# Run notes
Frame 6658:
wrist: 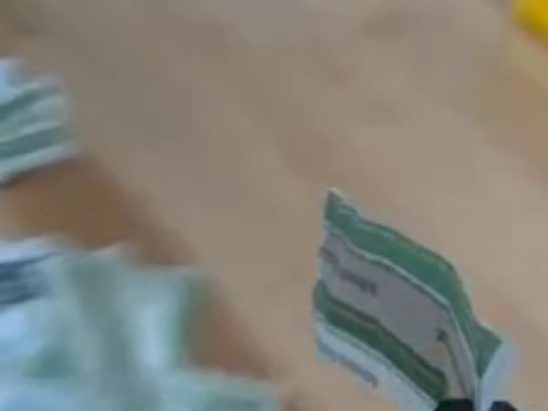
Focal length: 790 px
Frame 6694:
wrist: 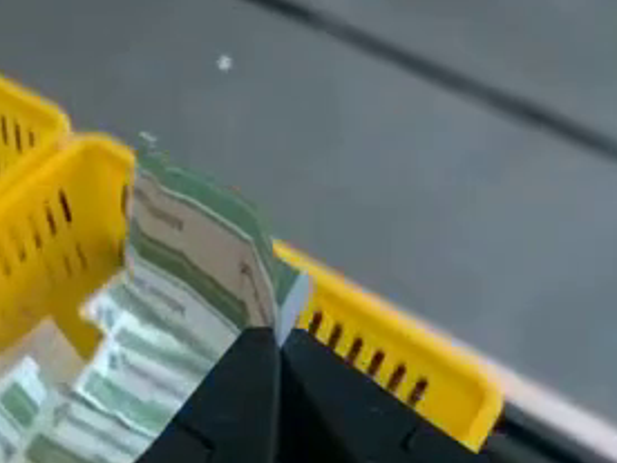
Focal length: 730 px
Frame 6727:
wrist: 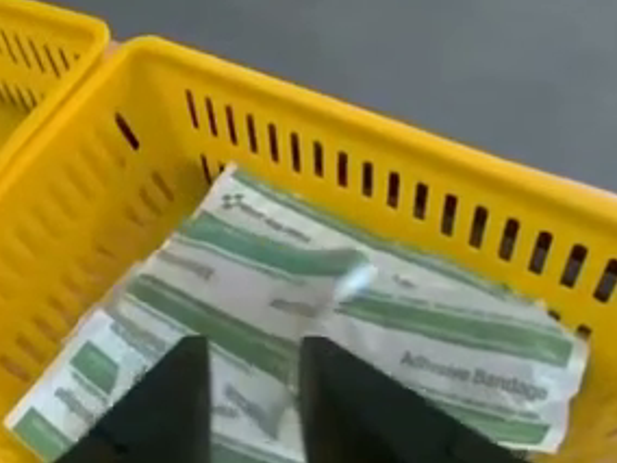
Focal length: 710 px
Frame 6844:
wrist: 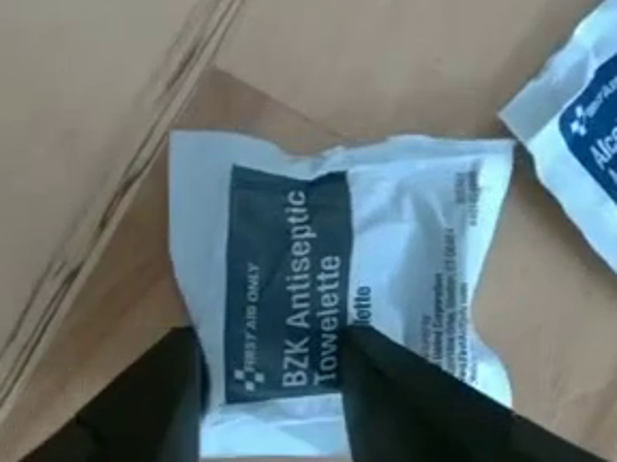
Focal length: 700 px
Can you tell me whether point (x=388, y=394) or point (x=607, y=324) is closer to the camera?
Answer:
Point (x=388, y=394), I think.
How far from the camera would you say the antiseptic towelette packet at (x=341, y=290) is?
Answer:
It's roughly 10.6 centimeters from the lens.
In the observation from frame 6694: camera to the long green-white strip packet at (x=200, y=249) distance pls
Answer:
Estimated at 11.5 centimeters.
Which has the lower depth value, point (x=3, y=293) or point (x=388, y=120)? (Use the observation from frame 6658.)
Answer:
Point (x=3, y=293) is nearer the lens.
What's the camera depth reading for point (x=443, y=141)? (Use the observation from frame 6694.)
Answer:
Maybe 163.4 centimeters.
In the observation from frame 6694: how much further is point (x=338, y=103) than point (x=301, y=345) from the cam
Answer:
Point (x=338, y=103) is 156.1 centimeters farther back.
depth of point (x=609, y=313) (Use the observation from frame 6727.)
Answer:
15.6 centimeters from the camera.
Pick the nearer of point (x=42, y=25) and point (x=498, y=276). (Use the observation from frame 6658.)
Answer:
Point (x=498, y=276) is closest.
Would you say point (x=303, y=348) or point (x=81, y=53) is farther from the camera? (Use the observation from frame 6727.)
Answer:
Looks like point (x=81, y=53).
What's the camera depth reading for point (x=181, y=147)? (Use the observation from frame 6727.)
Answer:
Around 21.1 centimeters.
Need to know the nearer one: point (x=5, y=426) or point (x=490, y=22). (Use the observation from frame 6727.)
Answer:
Looks like point (x=5, y=426).
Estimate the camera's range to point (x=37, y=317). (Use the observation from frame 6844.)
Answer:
Roughly 11.3 centimeters.
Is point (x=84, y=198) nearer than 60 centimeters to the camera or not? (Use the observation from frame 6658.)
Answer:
yep
